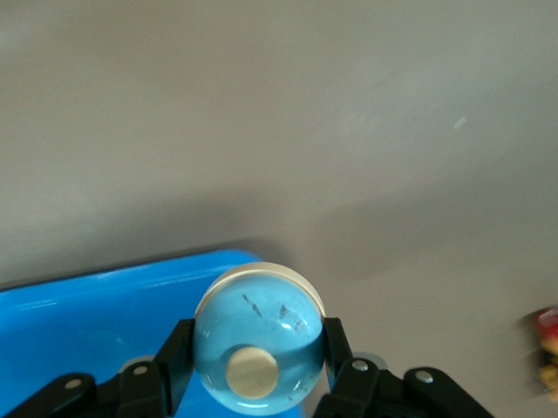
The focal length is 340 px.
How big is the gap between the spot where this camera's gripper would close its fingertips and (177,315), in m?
0.154

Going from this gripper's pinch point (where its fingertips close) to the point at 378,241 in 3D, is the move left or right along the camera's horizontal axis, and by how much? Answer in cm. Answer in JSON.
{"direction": "right", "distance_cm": 9.4}

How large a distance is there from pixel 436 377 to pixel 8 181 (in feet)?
1.099

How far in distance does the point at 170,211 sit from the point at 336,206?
0.139m

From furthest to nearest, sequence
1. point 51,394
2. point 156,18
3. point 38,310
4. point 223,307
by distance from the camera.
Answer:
point 38,310
point 156,18
point 223,307
point 51,394

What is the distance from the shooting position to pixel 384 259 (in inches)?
11.43

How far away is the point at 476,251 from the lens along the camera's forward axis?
0.290 metres

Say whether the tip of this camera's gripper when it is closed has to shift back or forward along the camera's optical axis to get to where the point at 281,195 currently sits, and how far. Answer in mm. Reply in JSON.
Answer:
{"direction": "forward", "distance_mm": 118}

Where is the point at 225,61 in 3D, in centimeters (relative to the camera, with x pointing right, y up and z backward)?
(-4.4, 11.9, -26.8)

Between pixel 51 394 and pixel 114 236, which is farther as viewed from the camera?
pixel 114 236

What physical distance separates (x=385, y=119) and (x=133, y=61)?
20.8 centimetres

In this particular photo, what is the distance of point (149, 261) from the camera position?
0.288 metres

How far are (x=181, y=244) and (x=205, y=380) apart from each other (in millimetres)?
166

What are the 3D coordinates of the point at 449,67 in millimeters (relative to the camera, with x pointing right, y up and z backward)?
(136, 116, -270)

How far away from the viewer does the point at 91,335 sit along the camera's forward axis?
11.56 inches

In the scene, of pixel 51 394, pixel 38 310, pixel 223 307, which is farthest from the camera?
pixel 38 310

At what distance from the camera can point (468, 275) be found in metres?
0.293

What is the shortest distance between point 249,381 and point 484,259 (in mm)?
253

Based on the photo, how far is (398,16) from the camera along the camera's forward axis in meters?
0.265

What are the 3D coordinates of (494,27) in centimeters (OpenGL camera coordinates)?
(17.1, 14.6, -26.7)

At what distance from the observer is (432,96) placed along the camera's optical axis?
27.3 cm

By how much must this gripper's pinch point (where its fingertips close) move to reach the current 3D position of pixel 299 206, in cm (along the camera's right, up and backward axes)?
(2.6, 6.3, -12.0)

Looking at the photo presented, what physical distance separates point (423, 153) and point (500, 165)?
0.067 m

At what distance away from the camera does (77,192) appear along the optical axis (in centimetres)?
28.0

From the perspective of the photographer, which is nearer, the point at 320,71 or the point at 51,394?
the point at 51,394

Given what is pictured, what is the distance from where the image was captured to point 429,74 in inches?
10.66

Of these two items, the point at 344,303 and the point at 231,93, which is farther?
the point at 344,303
